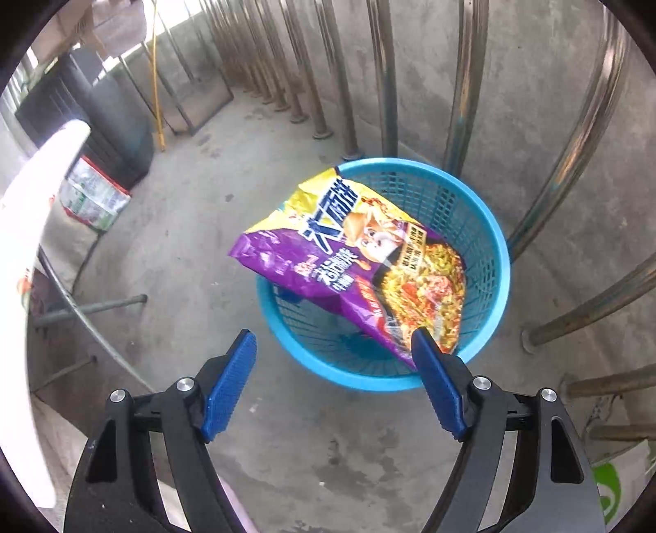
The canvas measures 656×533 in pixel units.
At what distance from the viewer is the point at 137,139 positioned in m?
0.723

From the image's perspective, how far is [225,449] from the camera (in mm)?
341

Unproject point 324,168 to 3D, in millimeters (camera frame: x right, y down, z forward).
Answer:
(-28, -247, 588)

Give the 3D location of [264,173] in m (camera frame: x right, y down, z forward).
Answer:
(-0.192, -0.256, 0.628)

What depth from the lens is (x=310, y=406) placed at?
363mm

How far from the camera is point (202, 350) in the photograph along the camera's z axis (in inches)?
17.23

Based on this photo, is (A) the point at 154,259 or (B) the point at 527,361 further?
(A) the point at 154,259

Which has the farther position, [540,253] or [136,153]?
[136,153]

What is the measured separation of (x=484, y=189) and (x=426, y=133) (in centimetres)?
18.3

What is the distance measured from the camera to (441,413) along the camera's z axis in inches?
2.75

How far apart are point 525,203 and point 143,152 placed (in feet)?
4.358

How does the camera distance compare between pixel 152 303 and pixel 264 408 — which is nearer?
pixel 264 408

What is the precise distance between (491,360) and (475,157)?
38.8 cm

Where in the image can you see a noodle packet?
[357,263]

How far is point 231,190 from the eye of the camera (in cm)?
62.8

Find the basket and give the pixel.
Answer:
(488, 254)

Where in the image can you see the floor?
(205, 263)

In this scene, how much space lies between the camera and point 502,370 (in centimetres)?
32.8

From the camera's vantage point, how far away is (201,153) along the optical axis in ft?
2.534

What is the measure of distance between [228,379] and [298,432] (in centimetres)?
35.1
